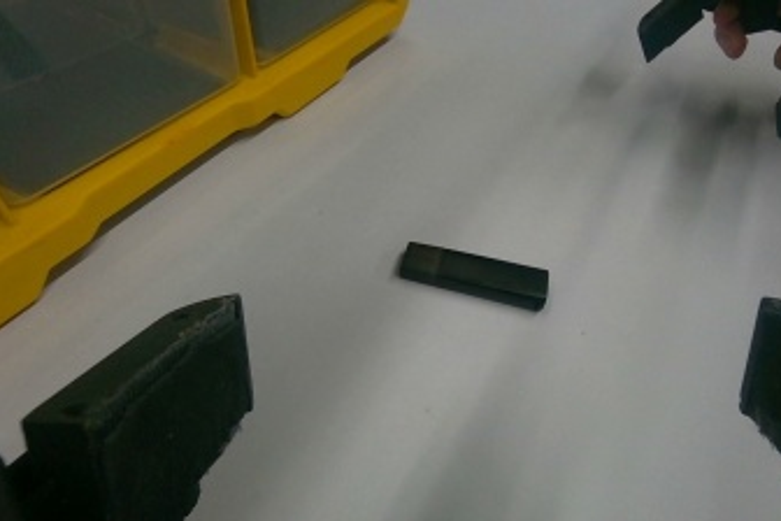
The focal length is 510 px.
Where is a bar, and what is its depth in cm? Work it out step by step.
Location: (475, 275)
Edge pixels: (398, 260), (546, 291)
Apparent span = sqrt((546 - 398)**2 + (291 - 260)**2) = 151 px
Physical span ~ 6.2 cm
Depth = focal length * physical span / apparent span = 510 * 6.2 / 151 = 20.9 cm
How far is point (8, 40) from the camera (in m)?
0.151
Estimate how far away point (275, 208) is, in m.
0.227
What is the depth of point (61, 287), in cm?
18.7
